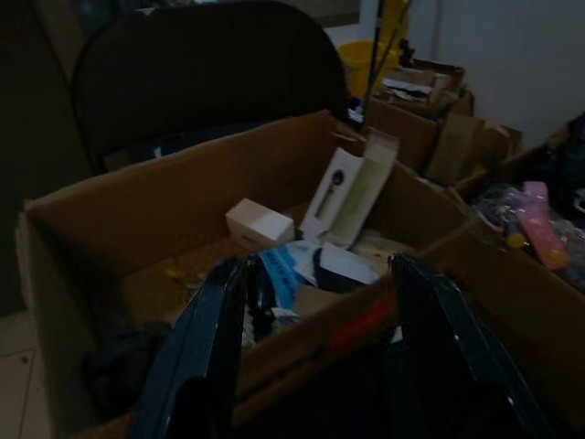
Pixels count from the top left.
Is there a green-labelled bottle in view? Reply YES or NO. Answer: NO
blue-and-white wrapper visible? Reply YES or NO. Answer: YES
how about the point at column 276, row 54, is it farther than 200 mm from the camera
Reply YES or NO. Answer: YES
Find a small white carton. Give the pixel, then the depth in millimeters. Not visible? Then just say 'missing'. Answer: column 261, row 225, 552 mm
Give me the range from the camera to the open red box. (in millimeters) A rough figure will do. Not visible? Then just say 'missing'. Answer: missing
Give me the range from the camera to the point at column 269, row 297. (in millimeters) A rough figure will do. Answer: About 476 mm
